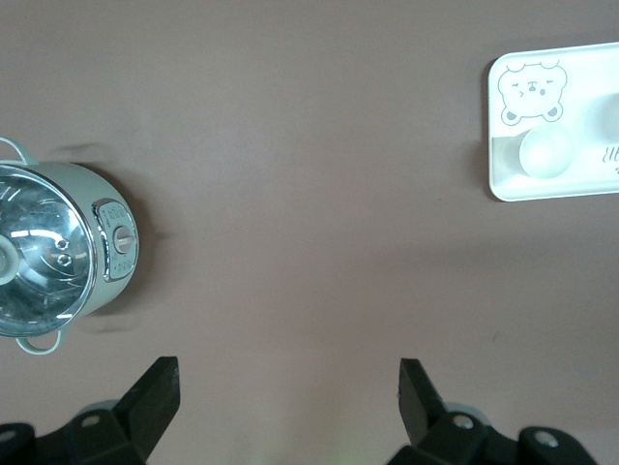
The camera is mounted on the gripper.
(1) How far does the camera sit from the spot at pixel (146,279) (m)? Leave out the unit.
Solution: 0.637
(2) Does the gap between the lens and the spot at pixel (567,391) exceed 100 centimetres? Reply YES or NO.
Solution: NO.
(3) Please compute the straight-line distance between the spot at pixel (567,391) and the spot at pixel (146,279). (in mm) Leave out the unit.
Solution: 753
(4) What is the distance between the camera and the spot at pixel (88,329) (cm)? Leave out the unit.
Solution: 65.6
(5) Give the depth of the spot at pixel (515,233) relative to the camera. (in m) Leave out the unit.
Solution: 0.605
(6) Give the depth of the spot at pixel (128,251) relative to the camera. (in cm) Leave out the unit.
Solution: 55.7
